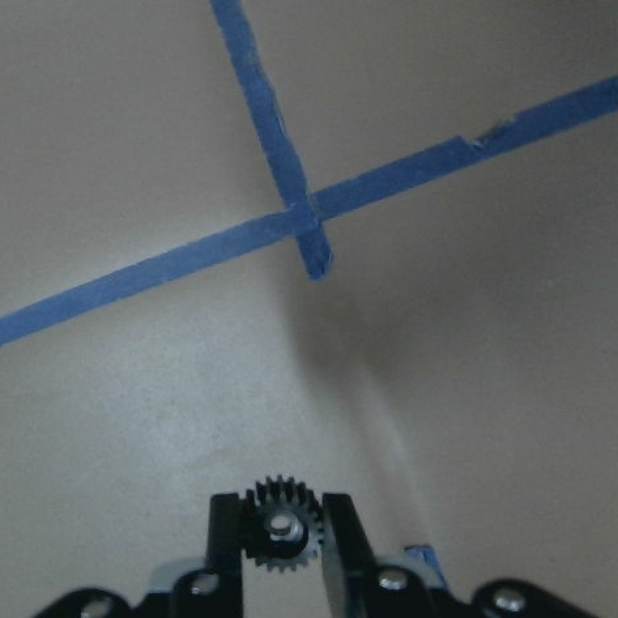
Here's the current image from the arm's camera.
<question>How far would the fingers have to move in a straight line to touch the small black gear?</question>
<answer>0.013 m.</answer>
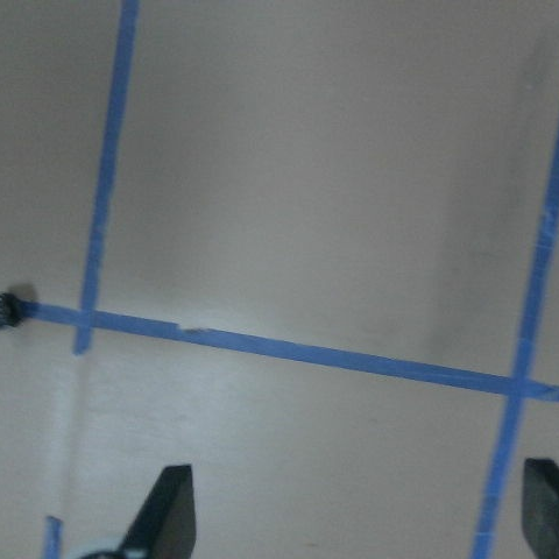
<question>How far would the fingers have to move in a straight line to touch the small black toothed bearing gear near (2, 308)?
A: 0.086 m
B: 0.244 m
C: 0.145 m</question>
<answer>B</answer>
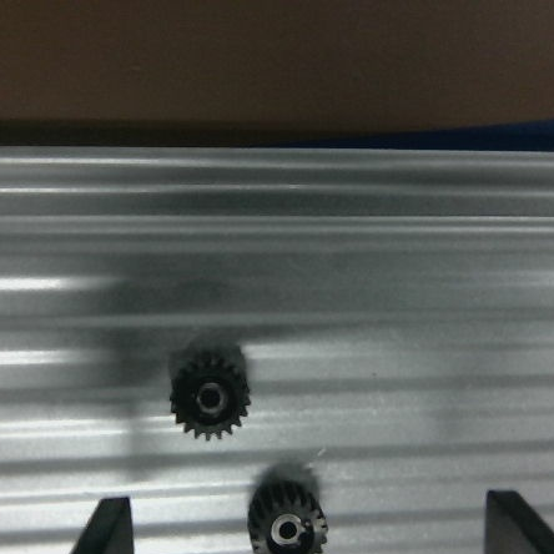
<question>How far would the fingers have to move in a straight line to touch the small black gear near (288, 527)?</question>
<answer>0.008 m.</answer>
